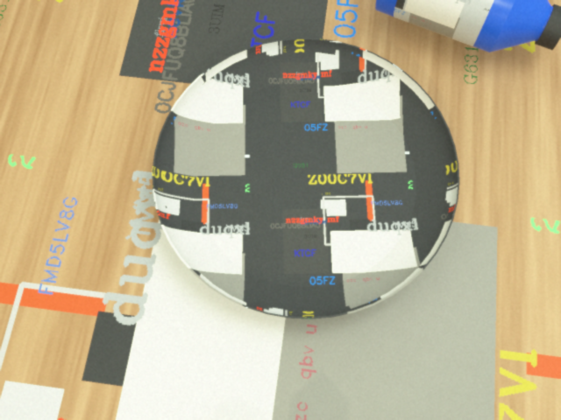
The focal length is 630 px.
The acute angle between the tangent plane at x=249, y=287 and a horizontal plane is 31°.
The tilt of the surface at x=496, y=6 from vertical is 49°.
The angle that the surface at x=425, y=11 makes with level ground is 80°.
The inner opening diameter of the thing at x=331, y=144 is 209 millimetres.
